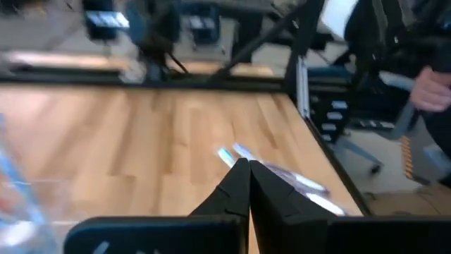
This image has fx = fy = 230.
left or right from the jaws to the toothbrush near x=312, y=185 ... right
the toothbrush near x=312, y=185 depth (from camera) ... 39.0 cm
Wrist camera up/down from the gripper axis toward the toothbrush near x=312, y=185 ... down
